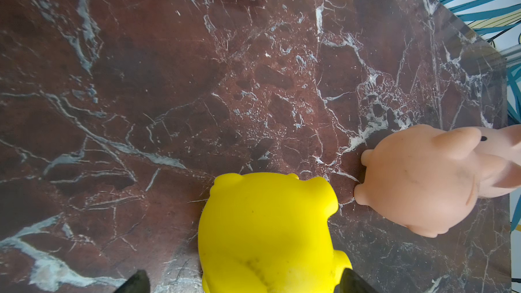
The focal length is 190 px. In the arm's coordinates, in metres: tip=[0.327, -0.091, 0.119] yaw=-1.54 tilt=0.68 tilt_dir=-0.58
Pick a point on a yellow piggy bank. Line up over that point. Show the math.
Yellow piggy bank: at (266, 234)
Going straight down, the gripper lands at: (224, 257)
Error right in the picture: about 0.021 m
Error up in the picture: about 0.014 m
Picture right, in the arm's axes = (cos(yaw), sin(yaw)) = (cos(-1.54), sin(-1.54)) = (0.031, -1.000)
Picture up, in the arm's axes = (-sin(yaw), cos(yaw)) = (1.000, 0.031)
Move = error right * picture right + error up * picture up = 0.021 * (0.031, -1.000) + 0.014 * (1.000, 0.031) = (0.015, -0.021) m
New position = tip + move = (0.327, -0.091) + (0.015, -0.021) = (0.342, -0.112) m
Distance to move = sqrt(0.015^2 + (-0.021)^2) = 0.026 m
Lined up before moving (within 0.02 m)? 0.026 >= 0.02, so no
